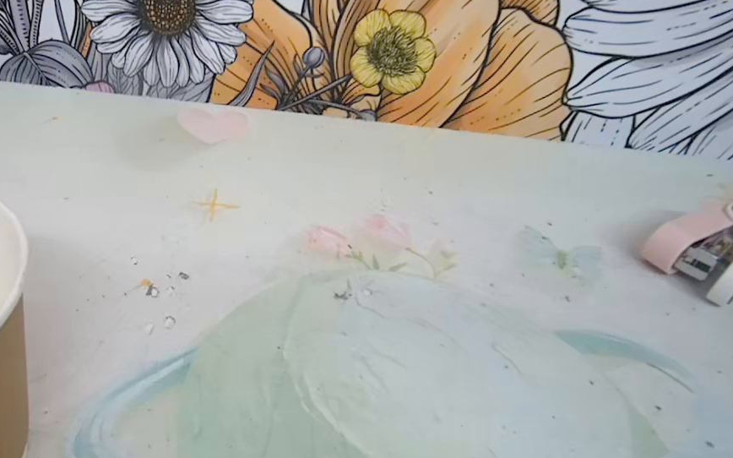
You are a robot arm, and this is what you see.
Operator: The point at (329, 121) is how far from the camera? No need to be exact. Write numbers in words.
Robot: Forty-four centimetres
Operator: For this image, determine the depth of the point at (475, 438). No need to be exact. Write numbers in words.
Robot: Twenty-six centimetres
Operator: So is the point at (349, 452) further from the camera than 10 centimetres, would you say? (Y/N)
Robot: Y
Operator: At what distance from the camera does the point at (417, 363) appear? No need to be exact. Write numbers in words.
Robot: Twenty-eight centimetres
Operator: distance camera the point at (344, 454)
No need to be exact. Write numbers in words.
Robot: Twenty-three centimetres
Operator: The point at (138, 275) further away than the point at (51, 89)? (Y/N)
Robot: N
